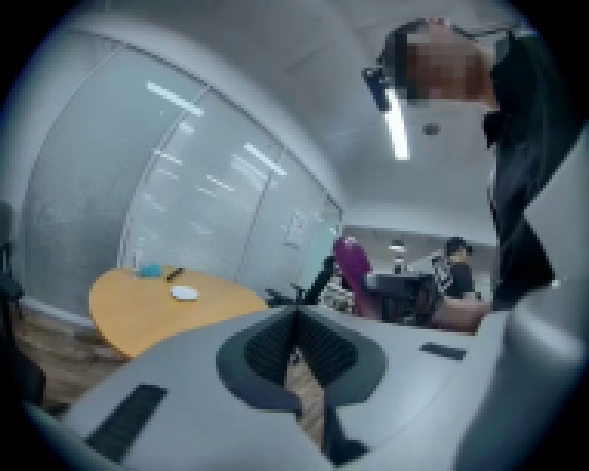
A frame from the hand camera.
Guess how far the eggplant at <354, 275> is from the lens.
0.6 ft
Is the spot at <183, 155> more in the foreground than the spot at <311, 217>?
yes
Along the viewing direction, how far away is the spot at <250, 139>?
4.3 ft
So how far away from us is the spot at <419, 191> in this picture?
7.5 ft
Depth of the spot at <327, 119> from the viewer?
6.1 ft
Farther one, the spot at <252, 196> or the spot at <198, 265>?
the spot at <252, 196>
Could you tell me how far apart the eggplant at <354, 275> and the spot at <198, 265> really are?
4.5 ft
